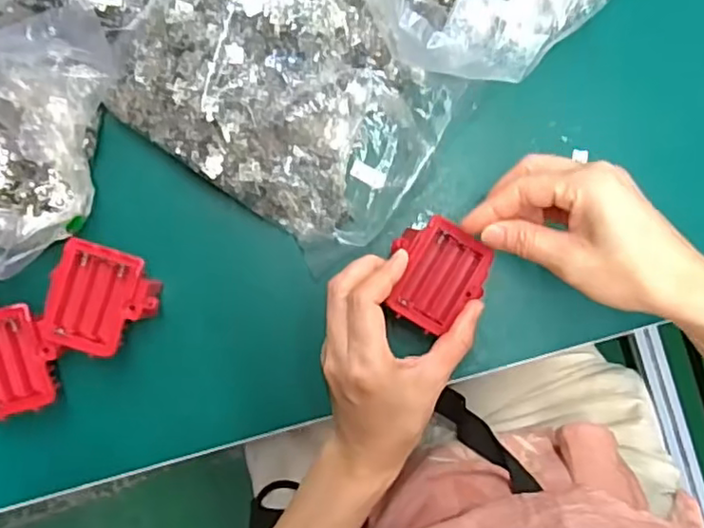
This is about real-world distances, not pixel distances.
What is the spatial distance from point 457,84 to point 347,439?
241mm

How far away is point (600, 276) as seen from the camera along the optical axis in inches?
12.88

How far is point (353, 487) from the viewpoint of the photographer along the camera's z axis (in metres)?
0.393

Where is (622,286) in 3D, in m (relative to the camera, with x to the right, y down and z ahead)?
(0.142, 0.011, 0.323)

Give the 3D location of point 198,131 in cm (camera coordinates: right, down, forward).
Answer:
(-9.8, -8.5, 40.6)

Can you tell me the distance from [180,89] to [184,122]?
20 millimetres

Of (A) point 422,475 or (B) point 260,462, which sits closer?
(A) point 422,475

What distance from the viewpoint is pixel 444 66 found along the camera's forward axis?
385 millimetres

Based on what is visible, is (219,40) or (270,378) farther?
(270,378)

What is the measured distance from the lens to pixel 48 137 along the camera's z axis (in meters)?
0.413

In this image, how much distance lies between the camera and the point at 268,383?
0.483 metres

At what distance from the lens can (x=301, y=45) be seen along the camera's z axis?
16.06 inches

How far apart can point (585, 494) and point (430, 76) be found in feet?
0.929

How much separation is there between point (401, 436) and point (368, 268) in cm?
10.4

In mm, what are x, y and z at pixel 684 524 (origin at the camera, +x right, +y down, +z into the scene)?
(246, 192, 460)

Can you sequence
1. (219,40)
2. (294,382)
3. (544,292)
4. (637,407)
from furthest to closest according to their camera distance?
(637,407)
(294,382)
(544,292)
(219,40)

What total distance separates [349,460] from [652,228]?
0.736 ft

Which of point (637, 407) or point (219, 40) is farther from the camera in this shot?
point (637, 407)

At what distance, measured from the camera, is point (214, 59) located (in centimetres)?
39.4

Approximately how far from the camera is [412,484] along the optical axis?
17.96 inches

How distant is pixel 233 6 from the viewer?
0.392m

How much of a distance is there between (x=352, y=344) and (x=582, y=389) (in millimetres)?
271

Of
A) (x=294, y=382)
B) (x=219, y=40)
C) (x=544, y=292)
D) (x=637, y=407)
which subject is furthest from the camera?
(x=637, y=407)
